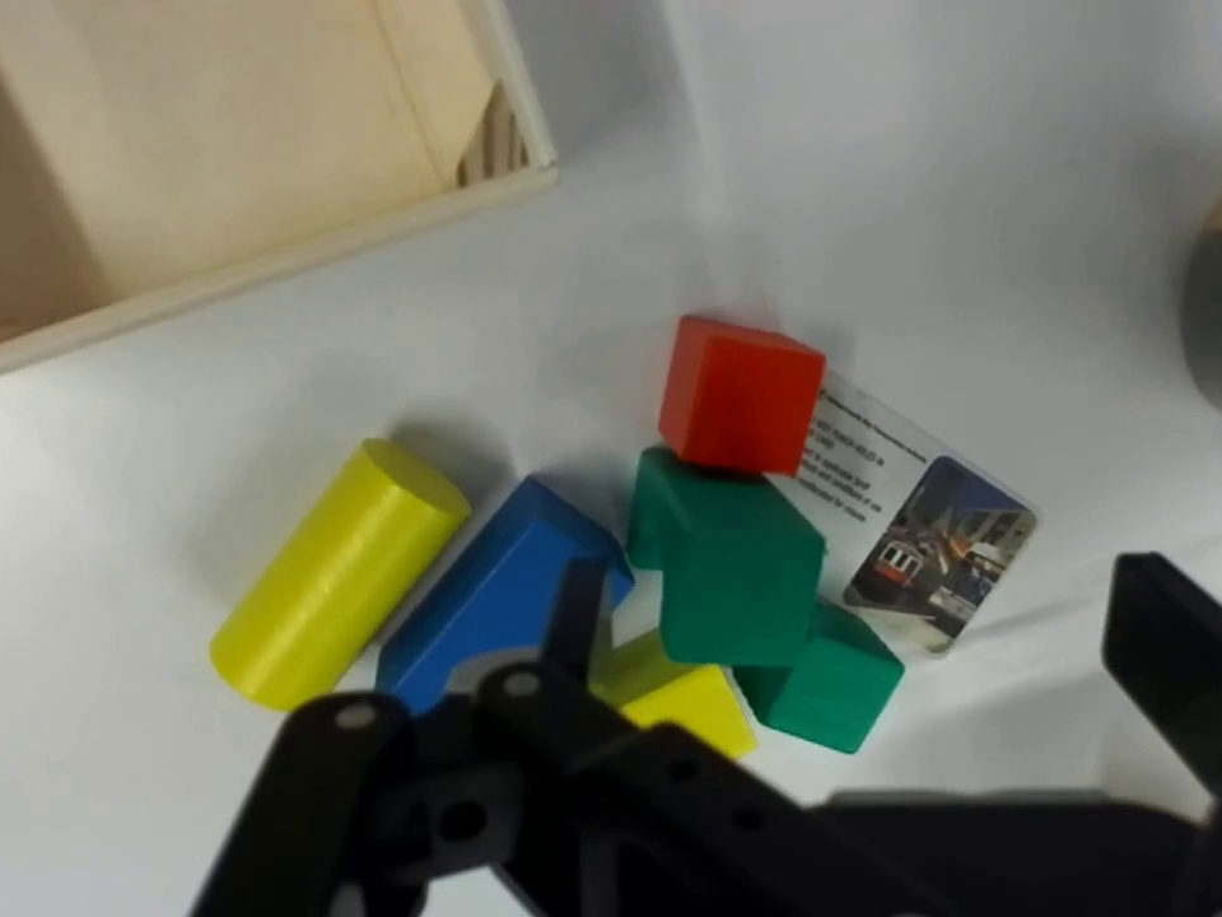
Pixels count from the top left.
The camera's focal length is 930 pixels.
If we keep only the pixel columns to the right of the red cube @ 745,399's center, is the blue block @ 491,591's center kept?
no
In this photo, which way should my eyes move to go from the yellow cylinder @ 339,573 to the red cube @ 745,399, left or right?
right
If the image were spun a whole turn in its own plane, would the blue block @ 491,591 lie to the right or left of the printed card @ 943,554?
left
